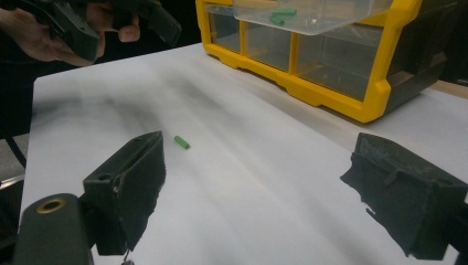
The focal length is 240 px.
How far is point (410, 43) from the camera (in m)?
0.242
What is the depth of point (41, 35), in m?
0.257
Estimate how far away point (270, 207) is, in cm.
19.6
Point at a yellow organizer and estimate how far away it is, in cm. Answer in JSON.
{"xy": [357, 69], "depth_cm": 26.5}
